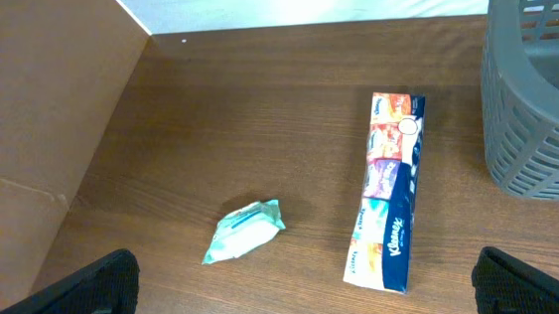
> Would a block dropped immediately to the image-left of the long Kleenex tissue pack crowd the space between the long Kleenex tissue pack and the teal wipes packet at 250,226?
Yes
> In standard image coordinates, is the x value of the long Kleenex tissue pack greater than half the image width?
Yes
